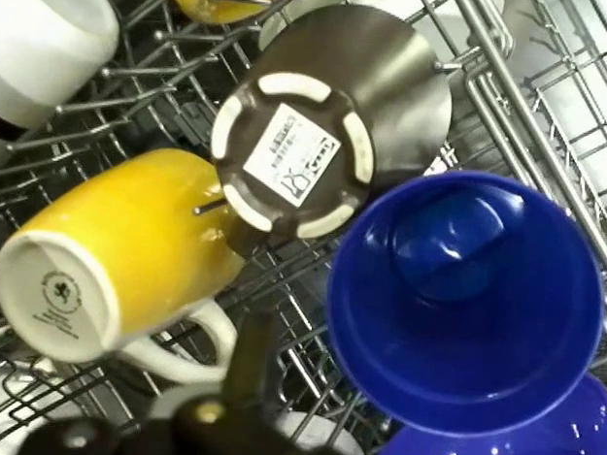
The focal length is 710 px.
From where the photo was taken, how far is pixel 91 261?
280 mm

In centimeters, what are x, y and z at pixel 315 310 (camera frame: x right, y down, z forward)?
(0.7, 4.7, 39.9)

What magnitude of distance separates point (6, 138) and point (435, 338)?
23.8cm

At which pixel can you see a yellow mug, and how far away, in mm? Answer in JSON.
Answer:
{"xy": [140, 253], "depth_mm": 294}

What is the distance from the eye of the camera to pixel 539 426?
32.5cm

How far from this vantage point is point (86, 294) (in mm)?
286

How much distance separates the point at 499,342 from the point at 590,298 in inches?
3.09

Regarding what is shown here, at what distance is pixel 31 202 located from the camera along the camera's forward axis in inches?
16.73

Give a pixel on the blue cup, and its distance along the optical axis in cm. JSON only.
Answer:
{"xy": [469, 332], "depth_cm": 32.7}

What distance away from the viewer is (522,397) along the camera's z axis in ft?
0.817

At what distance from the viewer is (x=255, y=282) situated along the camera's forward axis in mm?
384

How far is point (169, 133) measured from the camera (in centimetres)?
39.9

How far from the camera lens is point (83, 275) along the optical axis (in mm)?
284

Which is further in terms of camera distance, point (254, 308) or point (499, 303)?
point (254, 308)

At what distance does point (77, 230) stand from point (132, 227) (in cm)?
2.2

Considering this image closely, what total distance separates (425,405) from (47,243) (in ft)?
0.525

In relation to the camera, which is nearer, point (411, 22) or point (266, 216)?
point (266, 216)

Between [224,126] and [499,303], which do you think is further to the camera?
[499,303]

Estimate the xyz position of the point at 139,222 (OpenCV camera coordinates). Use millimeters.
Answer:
(-68, -2, 302)
